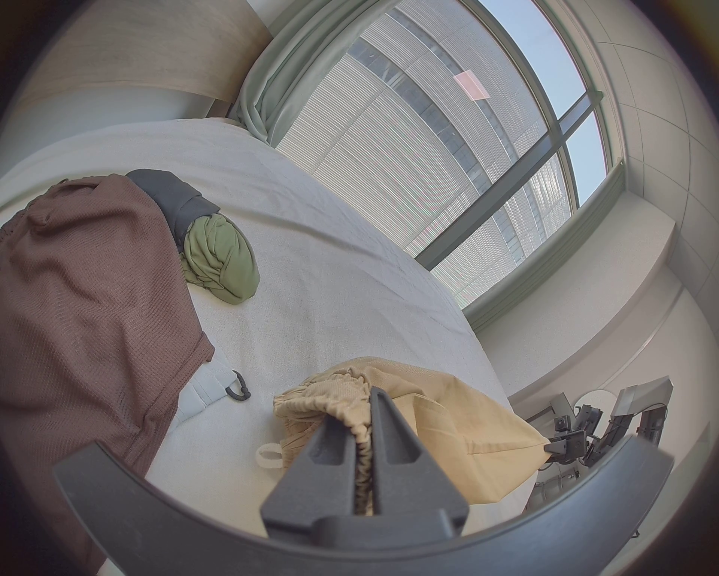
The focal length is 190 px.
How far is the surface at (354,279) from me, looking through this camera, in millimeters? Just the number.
481
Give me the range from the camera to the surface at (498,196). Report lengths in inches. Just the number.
44.9
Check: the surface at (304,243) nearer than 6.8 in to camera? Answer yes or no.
no
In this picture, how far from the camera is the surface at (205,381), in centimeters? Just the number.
13.7
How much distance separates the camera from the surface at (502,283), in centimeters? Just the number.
154.8
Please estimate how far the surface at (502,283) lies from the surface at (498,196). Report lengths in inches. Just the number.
31.9
